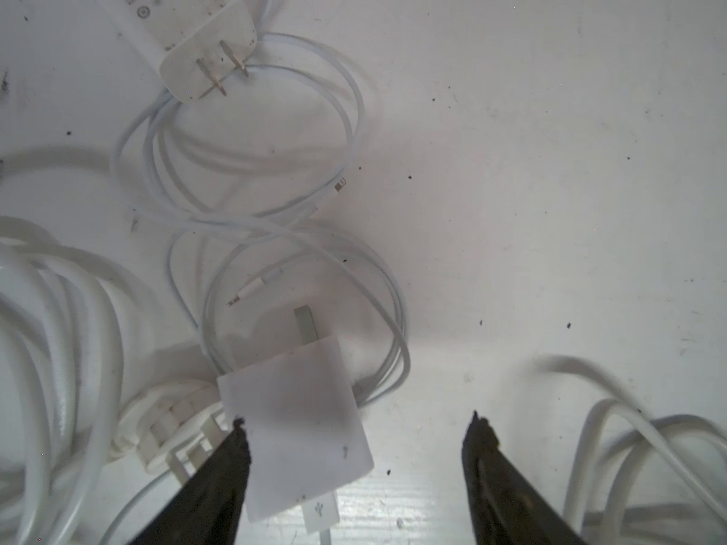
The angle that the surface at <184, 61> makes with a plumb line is 5 degrees.
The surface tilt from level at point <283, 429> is 8 degrees.
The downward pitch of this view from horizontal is 83 degrees.
